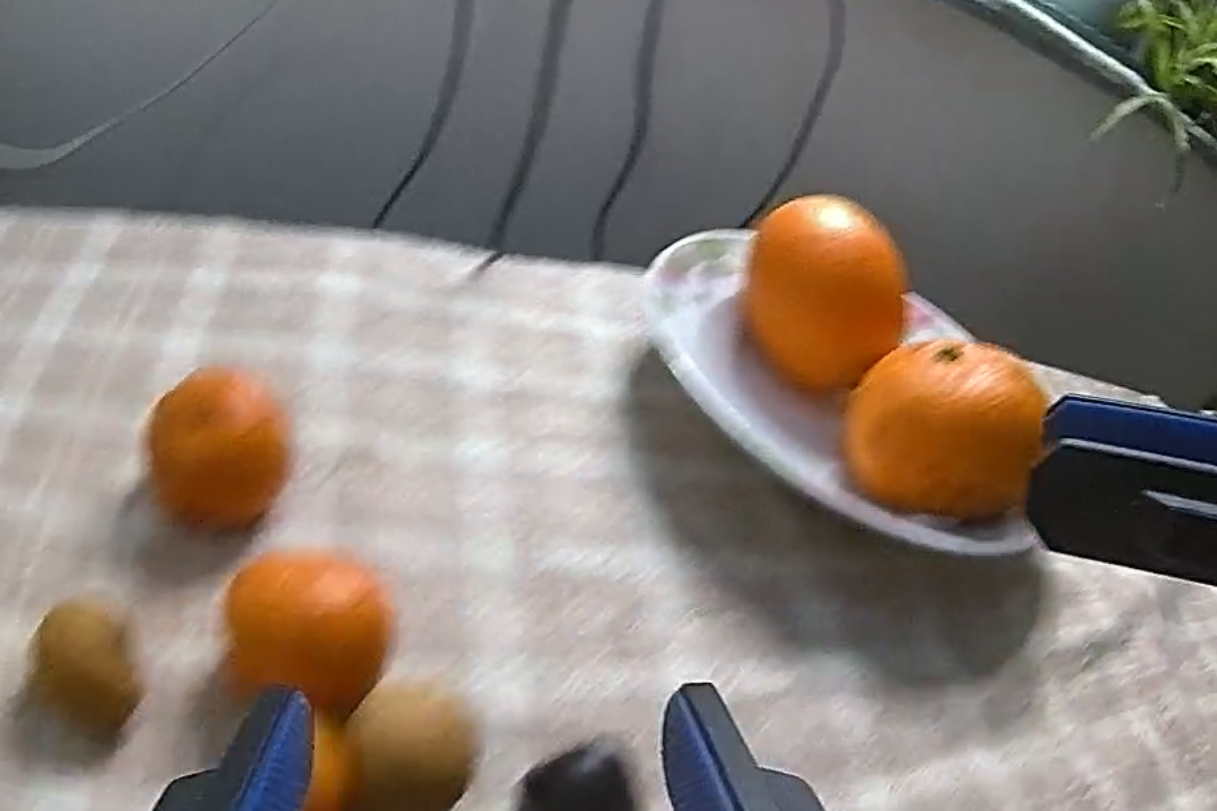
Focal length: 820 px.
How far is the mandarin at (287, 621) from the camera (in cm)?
17.0
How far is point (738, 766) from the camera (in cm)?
9.2
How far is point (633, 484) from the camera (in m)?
0.251
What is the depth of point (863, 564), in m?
0.248
